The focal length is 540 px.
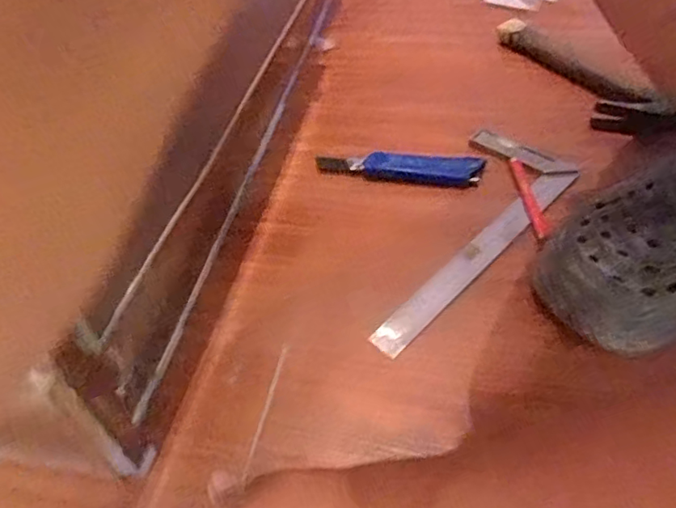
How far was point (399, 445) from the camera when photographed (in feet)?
1.28

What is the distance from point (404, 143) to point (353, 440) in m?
0.36

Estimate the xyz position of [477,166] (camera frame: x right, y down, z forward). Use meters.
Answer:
(0.147, -0.092, 0.573)

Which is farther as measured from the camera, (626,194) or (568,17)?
(568,17)

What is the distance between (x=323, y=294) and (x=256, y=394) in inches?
4.10

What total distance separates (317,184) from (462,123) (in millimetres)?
199

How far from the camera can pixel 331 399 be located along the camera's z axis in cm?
41.6

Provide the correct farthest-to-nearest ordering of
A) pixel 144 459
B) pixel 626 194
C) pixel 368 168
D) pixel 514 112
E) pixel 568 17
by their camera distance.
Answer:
pixel 568 17, pixel 514 112, pixel 368 168, pixel 626 194, pixel 144 459

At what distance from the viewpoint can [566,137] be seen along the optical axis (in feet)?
2.03

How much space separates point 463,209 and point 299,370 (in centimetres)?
23.6

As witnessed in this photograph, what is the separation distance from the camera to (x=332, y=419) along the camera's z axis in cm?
40.5

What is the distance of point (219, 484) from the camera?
0.37 meters

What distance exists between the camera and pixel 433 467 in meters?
0.29

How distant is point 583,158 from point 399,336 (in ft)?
0.99

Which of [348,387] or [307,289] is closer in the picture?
[348,387]

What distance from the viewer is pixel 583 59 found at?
0.73m

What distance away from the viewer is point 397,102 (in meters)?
0.72

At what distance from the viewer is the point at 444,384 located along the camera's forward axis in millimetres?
419

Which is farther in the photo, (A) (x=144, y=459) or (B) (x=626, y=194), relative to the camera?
(B) (x=626, y=194)

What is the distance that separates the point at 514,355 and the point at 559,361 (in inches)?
1.34

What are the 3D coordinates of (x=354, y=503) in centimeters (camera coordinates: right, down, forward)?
(0.8, 12.8, 27.9)

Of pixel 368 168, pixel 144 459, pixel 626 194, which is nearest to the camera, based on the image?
pixel 144 459

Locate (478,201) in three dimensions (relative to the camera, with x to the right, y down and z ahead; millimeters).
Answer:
(142, -54, 552)
